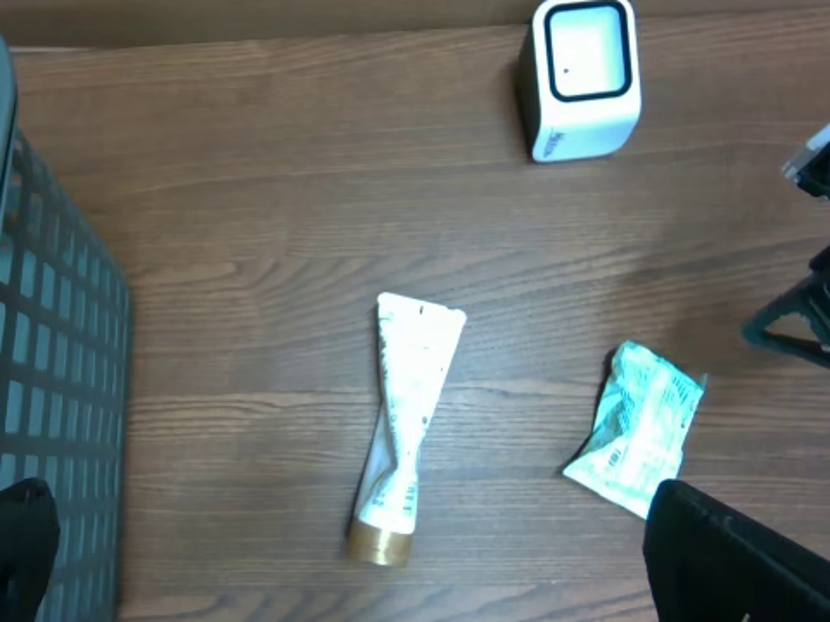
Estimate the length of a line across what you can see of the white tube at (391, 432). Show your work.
Physical span ~ 21.0 cm
Edges: (360, 559), (423, 302)
Apparent span = sqrt((423 - 360)**2 + (559 - 302)**2) = 265 px
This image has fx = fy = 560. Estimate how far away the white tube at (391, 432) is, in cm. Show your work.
Distance = focal length * physical span / apparent span = 560 * 21.0 / 265 = 44.4 cm
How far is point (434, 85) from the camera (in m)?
0.568
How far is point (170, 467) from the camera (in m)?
0.481
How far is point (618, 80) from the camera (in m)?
0.484
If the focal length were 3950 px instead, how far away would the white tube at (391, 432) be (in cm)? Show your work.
Distance = focal length * physical span / apparent span = 3950 * 21.0 / 265 = 313.0 cm
